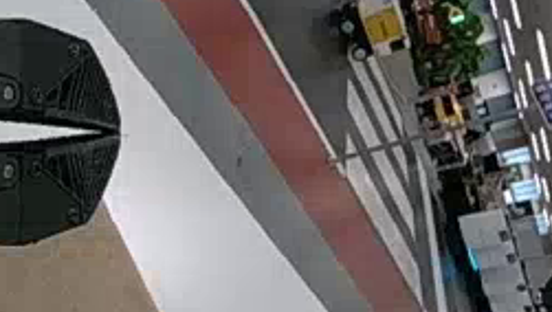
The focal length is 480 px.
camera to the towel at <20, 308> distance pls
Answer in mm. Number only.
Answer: 365
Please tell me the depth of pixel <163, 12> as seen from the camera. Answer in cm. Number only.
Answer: 219.1
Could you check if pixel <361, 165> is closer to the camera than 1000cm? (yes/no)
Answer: yes
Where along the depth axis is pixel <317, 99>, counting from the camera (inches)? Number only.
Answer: 156.5
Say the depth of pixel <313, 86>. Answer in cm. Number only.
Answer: 398.1
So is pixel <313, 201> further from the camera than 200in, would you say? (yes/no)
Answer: no
